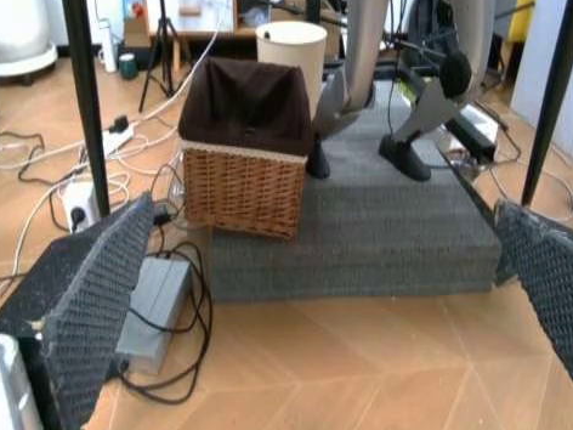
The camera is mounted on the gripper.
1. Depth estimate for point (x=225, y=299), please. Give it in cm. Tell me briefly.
Point (x=225, y=299) sits about 105.7cm away.
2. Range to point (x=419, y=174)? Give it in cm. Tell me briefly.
That's 127.6cm.
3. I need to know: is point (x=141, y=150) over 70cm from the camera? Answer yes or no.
yes
